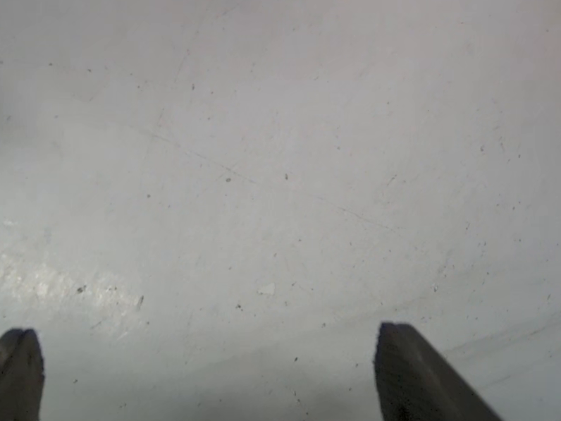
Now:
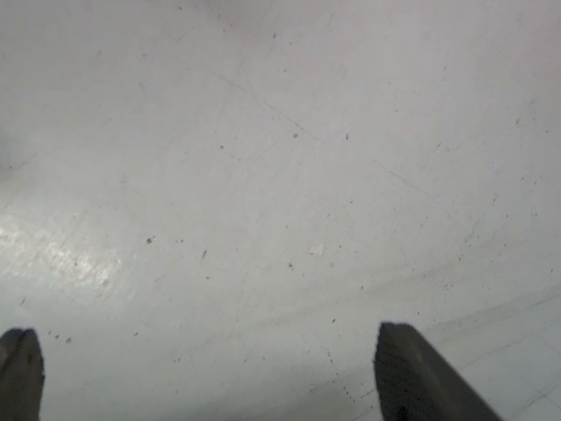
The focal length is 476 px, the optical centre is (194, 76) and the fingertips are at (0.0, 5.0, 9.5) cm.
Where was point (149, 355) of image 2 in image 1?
[92, 402]
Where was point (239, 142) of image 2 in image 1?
[167, 189]
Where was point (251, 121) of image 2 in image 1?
[177, 169]
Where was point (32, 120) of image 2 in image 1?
out of view
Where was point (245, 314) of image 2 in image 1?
[193, 357]
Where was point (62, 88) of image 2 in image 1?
out of view
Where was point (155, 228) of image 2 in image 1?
[85, 278]
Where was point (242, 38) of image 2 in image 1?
[158, 92]
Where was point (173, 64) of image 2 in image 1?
[88, 122]
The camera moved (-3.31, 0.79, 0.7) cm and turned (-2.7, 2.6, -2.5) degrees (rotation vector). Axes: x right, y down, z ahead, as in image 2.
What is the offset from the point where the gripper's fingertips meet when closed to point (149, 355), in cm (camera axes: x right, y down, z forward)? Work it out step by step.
In image 1: (92, 402)
Lens distortion: small
Without the rotation = (92, 402) rotated by (2.7, -2.6, 2.5) degrees = (59, 368)
Shift in x = 59 - 149 = -90 px
Pixels from centre = 59 - 194 = -135 px
Depth = (focal length * move right - pixels from centre * move ahead) / shift = (476 * (-3.31) - (-135) * 0.7) / (-90) = (-1575.56 - (-94.5)) / (-90) = -1481.06 / (-90) = 16.5 cm
Right of the camera ~ -1.6 cm
Down from the camera ~ 9.0 cm
Offset = (right, down, depth) - fingertips = (-1.6, 9.0, 16.5) - (0.0, 5.0, 9.5) = (-1.6, 4.0, 7.0) cm
Between the fingers? no
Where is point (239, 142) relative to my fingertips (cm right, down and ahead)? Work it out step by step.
In image 1: (167, 189)
Lens distortion: small
Without the rotation = (167, 189) rotated by (2.7, -2.6, 2.5) degrees = (141, 164)
Shift in x = 141 - 239 = -98 px
Pixels from centre = 141 - 194 = -53 px
Depth = (focal length * move right - pixels from centre * move ahead) / shift = (476 * (-3.31) - (-53) * 0.7) / (-98) = (-1575.56 - (-37.1)) / (-98) = -1538.46 / (-98) = 15.7 cm
Right of the camera ~ 1.5 cm
Down from the camera ~ 2.0 cm
Offset = (right, down, depth) - fingertips = (1.5, 2.0, 15.7) - (0.0, 5.0, 9.5) = (1.5, -3.0, 6.2) cm
Between the fingers? no
